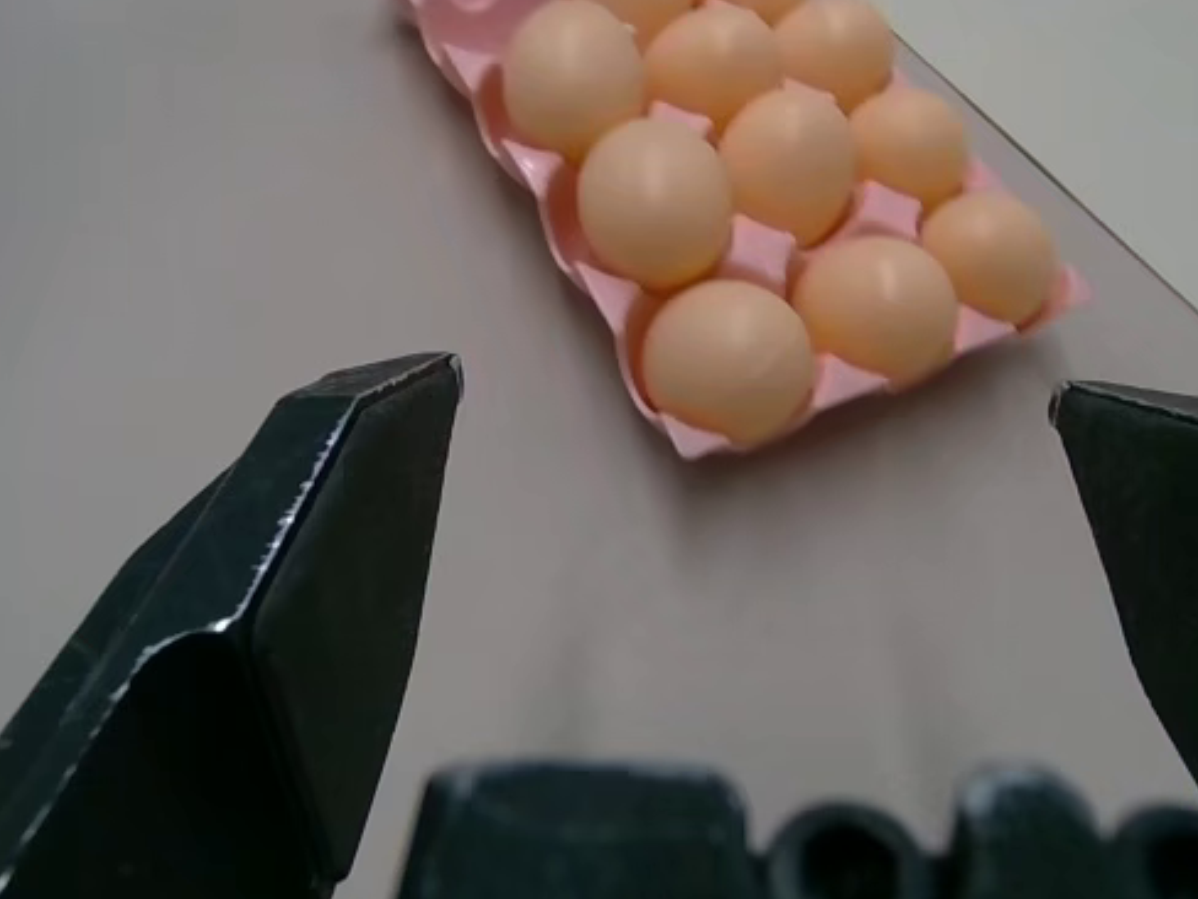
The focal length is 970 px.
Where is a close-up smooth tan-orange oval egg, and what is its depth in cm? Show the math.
Location: (872, 295)
Endpoints: (804, 271), (953, 333)
Apparent size = sqrt((953 - 804)^2 + (333 - 271)^2) = 161 px
Physical size: about 4.0 cm
Distance = focal length * physical size / apparent size = 970 * 4.0 / 161 = 24.1 cm
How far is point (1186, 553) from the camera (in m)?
0.079
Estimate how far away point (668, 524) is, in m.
0.228
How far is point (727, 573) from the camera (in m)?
0.221
